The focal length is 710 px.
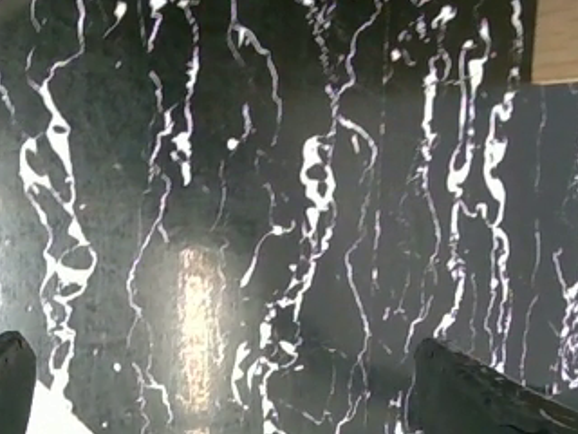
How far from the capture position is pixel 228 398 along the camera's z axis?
15.50 inches

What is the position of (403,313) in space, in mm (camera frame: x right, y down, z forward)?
(77, 66, 480)

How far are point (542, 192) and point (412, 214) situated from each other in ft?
0.490

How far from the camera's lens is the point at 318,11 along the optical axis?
41.5 cm

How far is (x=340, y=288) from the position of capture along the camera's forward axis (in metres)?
0.442

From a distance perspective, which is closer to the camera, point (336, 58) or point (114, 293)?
point (114, 293)

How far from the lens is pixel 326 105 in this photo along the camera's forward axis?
0.424 metres

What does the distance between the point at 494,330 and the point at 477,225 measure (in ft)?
0.280

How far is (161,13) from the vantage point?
35.3 centimetres

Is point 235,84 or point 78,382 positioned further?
point 235,84

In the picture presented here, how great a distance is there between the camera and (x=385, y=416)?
476 millimetres

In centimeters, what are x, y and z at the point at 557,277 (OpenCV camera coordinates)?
(21.9, 5.0, 59.2)

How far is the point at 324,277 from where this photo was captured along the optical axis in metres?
0.433

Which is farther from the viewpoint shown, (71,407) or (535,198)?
(535,198)

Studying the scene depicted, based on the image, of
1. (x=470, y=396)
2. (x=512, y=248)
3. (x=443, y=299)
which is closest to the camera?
(x=470, y=396)

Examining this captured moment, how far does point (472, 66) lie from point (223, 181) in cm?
22.0

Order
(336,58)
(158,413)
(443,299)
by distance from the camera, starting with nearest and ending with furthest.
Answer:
(158,413) < (336,58) < (443,299)

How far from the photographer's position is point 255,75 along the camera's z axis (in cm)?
39.1

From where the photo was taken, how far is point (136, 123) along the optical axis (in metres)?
0.348

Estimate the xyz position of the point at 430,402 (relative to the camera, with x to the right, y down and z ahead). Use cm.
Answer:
(2.8, 3.7, 14.1)

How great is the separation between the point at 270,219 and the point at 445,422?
27.7 cm

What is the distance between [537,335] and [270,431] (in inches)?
10.66

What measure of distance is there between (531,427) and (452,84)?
0.420 m
